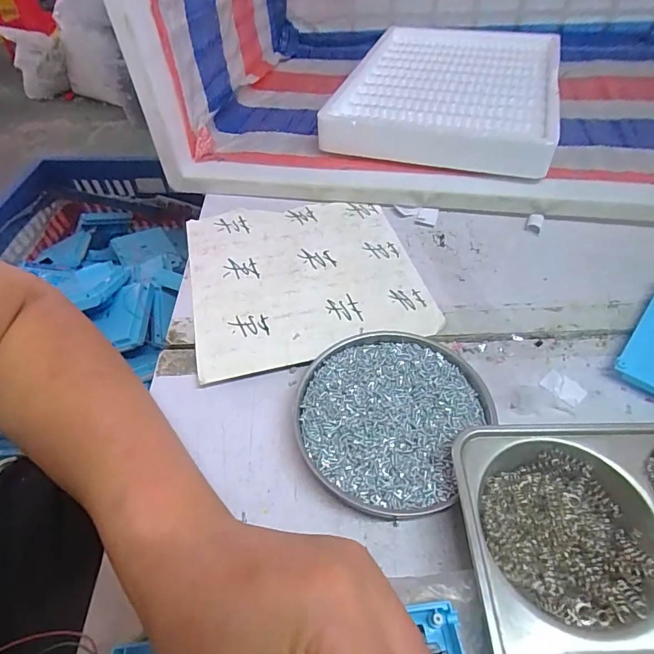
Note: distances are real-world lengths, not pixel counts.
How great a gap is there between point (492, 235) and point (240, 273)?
0.856ft

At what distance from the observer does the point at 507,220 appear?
0.465 meters

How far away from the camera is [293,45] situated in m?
0.734

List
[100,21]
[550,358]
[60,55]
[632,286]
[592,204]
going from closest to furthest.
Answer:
[550,358], [632,286], [592,204], [100,21], [60,55]

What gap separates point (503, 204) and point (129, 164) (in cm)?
95.6

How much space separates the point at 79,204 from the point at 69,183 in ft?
0.178

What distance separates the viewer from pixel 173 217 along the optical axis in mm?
1162

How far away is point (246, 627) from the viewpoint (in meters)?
0.144

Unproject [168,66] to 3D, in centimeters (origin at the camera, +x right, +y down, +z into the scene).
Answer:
(-16.2, -26.5, 44.3)

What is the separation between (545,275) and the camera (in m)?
0.406

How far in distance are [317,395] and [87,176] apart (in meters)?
1.080

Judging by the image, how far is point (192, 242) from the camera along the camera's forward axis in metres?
0.456

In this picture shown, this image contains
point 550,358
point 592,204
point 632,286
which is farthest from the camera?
point 592,204

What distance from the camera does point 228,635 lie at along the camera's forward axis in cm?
14.5

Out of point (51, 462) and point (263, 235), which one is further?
point (263, 235)

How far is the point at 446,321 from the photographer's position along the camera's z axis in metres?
0.371

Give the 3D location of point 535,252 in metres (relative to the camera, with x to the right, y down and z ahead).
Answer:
(0.206, -0.074, 0.430)

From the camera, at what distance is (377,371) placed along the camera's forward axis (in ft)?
1.093

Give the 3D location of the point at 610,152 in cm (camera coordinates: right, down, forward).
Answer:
(32.0, -19.8, 49.1)

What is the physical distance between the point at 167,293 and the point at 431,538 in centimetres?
64.2

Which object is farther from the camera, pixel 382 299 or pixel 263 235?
pixel 263 235

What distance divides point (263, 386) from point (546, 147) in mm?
356
